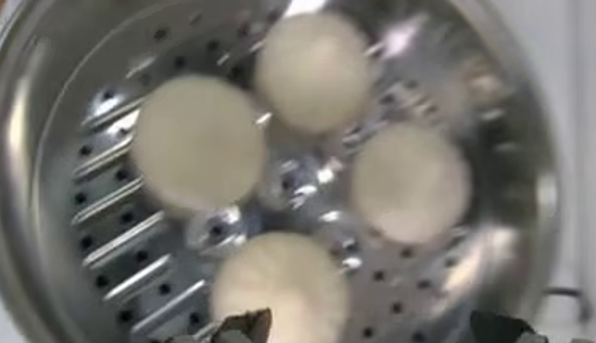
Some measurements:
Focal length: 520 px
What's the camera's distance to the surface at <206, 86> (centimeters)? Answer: Somewhere near 30.9 cm.
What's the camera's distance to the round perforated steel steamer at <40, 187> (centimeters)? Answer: Somewhere near 28.7 cm.
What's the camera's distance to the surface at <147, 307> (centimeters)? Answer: Somewhere near 29.4 cm.
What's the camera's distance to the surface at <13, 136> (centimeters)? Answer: Somewhere near 26.0 cm.
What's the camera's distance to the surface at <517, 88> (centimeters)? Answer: Somewhere near 30.7 cm.
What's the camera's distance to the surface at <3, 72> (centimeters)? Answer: Somewhere near 25.3 cm.
